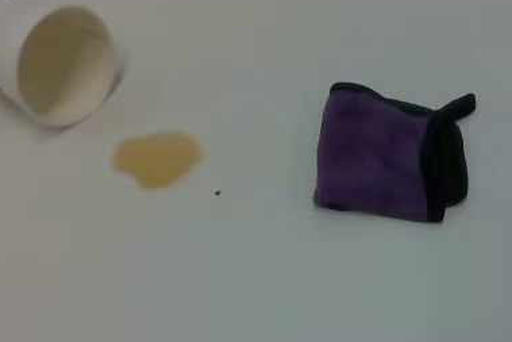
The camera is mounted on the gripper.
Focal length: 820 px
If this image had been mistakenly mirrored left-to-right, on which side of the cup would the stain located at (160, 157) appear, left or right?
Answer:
Left
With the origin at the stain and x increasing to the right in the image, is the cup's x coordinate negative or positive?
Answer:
Negative
